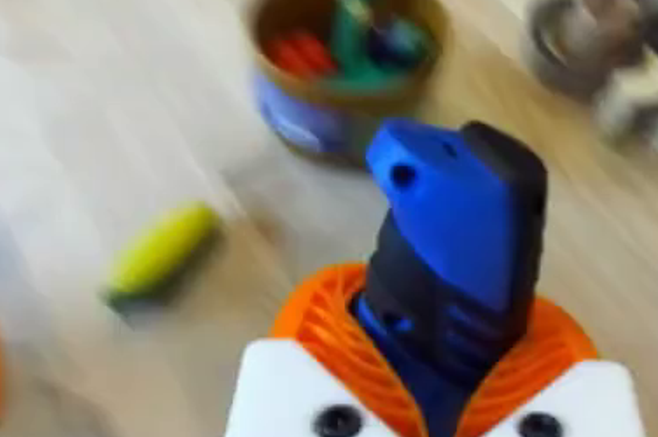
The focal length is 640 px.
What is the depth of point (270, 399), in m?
0.14
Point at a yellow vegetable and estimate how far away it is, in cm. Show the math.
Pixel: (167, 247)
Endpoints: (115, 301), (209, 207)
Size in the image = √((209 - 115)² + (301 - 207)²) = 133 px
Actual size ≈ 8.5 cm
Distance = focal length × actual size / size in the image = 640 × 8.5 / 133 = 40.9 cm
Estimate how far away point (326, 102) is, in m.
0.41
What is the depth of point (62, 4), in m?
0.55
